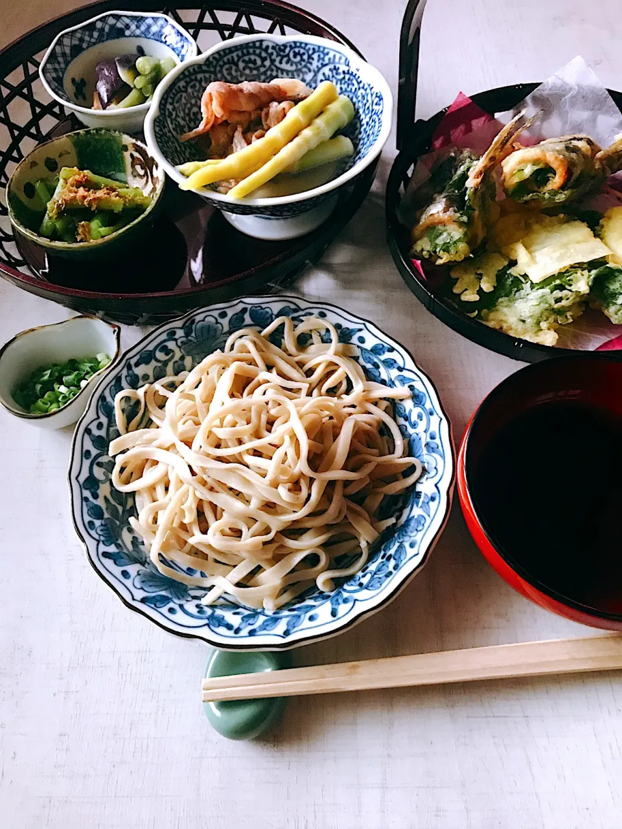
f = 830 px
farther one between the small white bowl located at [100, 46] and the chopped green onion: small white bowl
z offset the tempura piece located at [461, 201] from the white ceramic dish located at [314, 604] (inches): 3.0
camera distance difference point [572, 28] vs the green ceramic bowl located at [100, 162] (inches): 4.9
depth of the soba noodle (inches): 17.5
